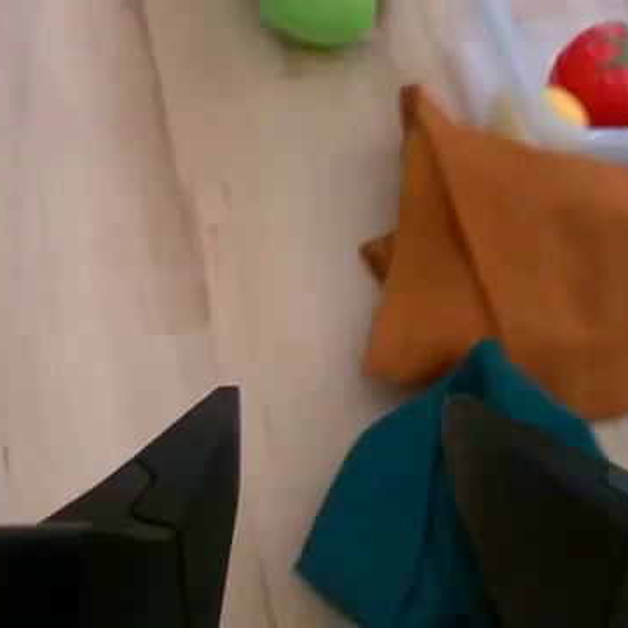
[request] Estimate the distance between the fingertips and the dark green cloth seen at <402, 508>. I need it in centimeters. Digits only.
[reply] 10.0
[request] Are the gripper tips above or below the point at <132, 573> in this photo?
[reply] above
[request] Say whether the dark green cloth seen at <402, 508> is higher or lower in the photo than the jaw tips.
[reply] lower
